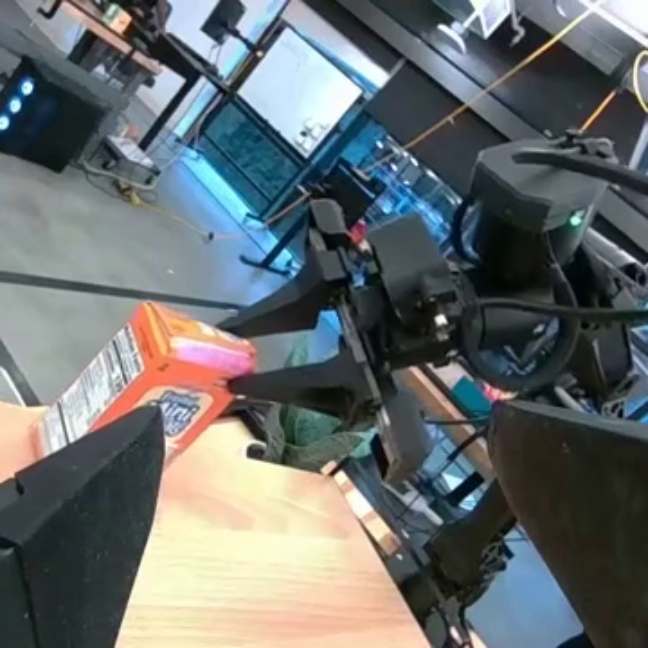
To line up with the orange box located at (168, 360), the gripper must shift left.
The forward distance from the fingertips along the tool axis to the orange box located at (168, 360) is 0.18 m.
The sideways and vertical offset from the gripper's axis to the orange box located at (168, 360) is 0.06 m left and 0.06 m down.
